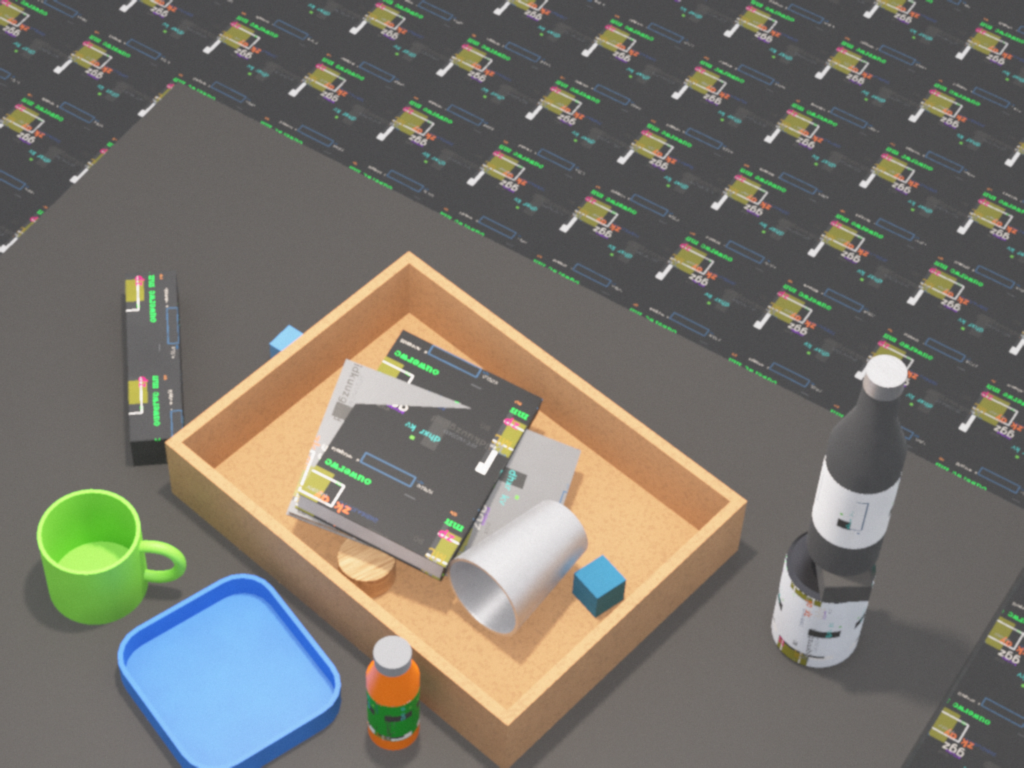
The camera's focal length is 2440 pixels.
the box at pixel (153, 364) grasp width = 0.05 metres
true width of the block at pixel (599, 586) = 0.04 metres
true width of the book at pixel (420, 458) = 0.14 metres
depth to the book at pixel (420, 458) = 2.09 metres
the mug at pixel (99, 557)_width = 0.09 metres
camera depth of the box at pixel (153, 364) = 2.19 metres
